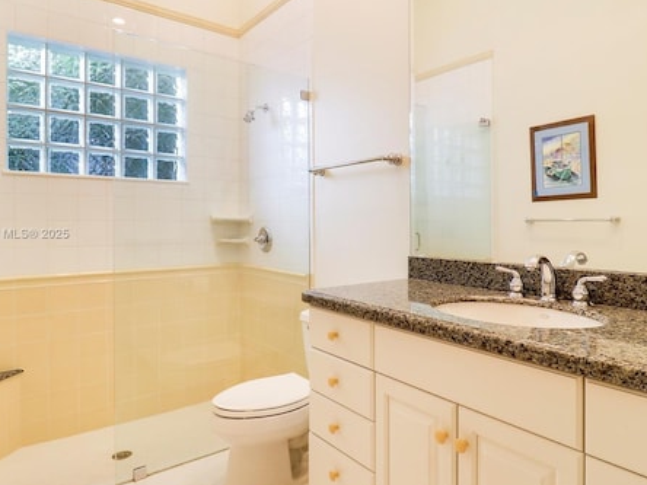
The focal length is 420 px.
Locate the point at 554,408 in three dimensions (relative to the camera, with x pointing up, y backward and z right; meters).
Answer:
(-0.29, -0.73, 0.41)

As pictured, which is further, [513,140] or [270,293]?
[270,293]

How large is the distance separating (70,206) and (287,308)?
1.30 metres

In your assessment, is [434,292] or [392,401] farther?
[434,292]

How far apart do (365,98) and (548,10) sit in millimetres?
806

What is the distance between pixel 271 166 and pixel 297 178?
23cm

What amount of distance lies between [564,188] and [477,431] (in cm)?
77

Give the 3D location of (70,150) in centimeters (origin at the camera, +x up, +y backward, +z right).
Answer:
(52, -246, -141)

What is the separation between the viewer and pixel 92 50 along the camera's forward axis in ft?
8.09

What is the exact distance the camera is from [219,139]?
8.27ft

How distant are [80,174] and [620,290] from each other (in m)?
2.59

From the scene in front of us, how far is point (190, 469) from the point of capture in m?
1.98

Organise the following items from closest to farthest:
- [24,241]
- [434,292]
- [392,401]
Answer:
[392,401], [434,292], [24,241]

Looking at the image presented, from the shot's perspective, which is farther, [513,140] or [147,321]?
[147,321]

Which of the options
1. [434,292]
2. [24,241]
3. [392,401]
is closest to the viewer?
[392,401]

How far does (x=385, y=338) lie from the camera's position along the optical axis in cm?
108

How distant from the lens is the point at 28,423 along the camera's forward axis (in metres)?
2.24

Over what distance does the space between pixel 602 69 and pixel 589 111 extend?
0.11 m

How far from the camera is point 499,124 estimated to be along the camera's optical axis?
4.62ft

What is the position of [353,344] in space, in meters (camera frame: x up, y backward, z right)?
(-0.28, -1.19, 0.09)

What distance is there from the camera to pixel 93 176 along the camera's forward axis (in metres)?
2.46

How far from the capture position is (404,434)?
103 cm

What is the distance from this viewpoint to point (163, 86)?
250 centimetres
